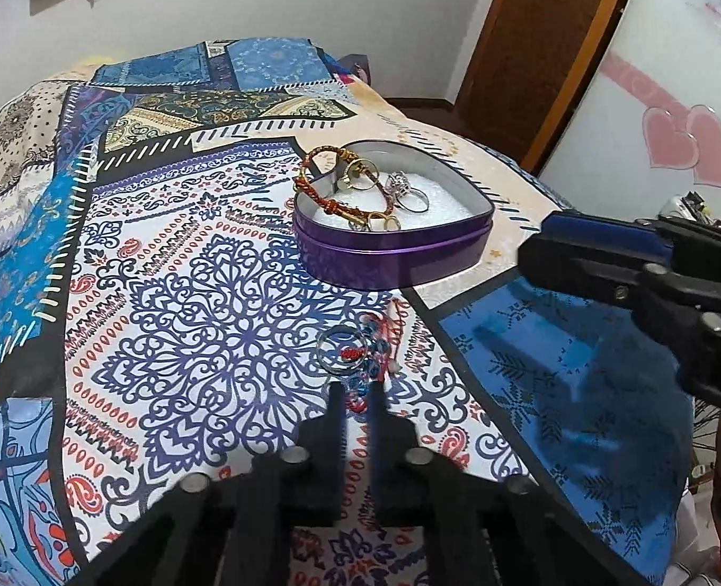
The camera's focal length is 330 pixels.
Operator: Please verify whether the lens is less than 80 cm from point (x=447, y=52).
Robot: No.
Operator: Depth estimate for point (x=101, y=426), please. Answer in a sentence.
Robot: In camera coordinates, point (x=101, y=426) has a depth of 8.4 cm.
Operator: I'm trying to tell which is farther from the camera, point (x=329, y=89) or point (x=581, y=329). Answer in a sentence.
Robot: Measured from the camera, the farther of point (x=329, y=89) and point (x=581, y=329) is point (x=329, y=89).
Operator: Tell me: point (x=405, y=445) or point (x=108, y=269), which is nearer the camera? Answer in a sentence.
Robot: Of point (x=108, y=269) and point (x=405, y=445), the one nearer the lens is point (x=405, y=445).
